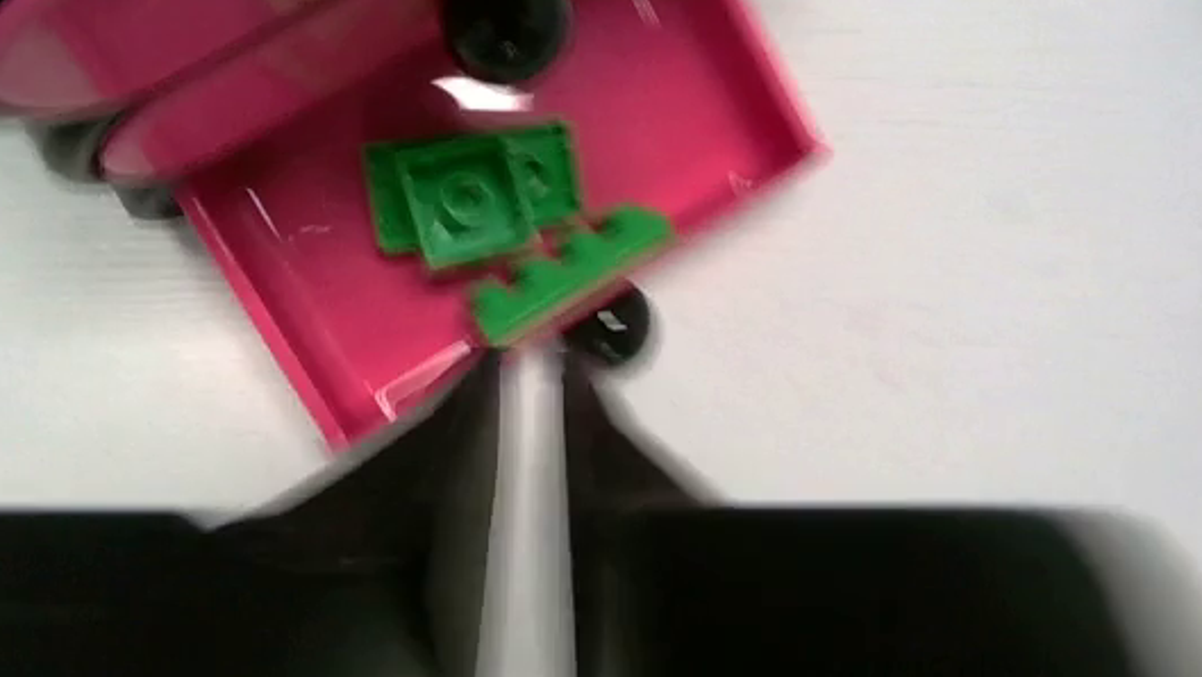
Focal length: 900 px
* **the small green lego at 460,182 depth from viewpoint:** 10 inches
